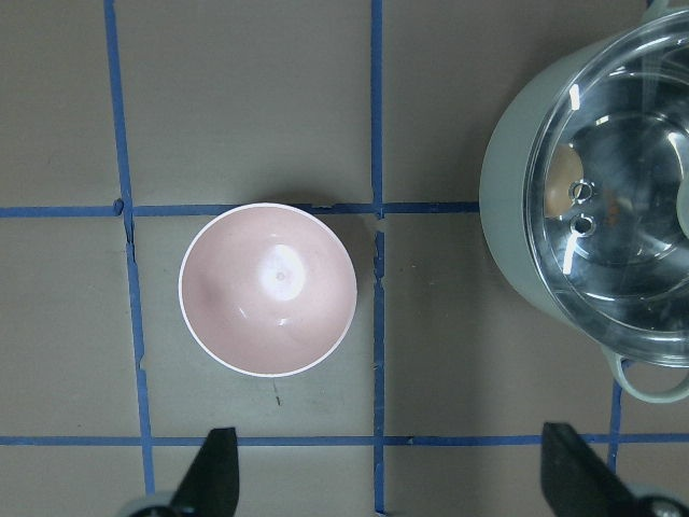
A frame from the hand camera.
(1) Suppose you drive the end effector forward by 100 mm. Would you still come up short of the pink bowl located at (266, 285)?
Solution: Yep
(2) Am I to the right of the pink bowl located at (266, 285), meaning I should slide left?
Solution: Yep
